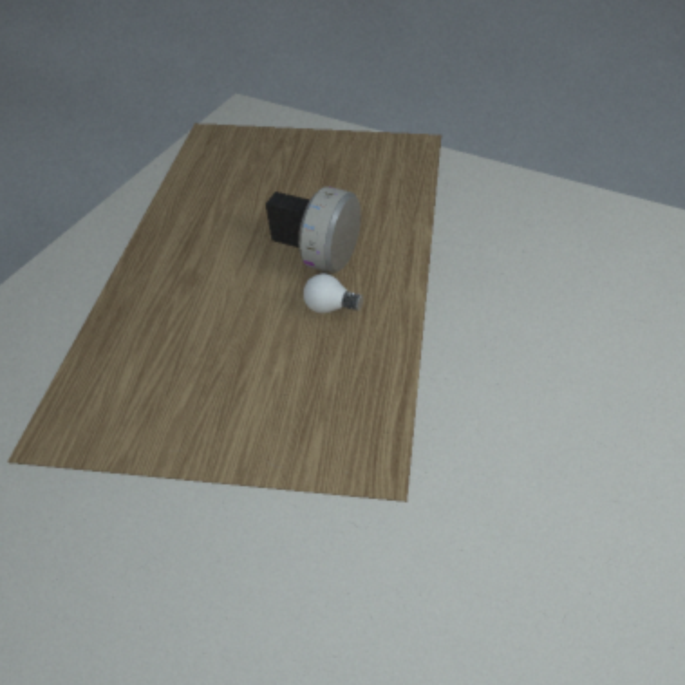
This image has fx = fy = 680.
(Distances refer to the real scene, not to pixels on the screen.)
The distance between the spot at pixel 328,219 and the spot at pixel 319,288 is 67 millimeters.
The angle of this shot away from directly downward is 40°.
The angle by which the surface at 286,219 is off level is 89°.
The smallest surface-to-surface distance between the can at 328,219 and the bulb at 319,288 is 8 millimeters.
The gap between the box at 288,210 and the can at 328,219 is 18 millimeters.
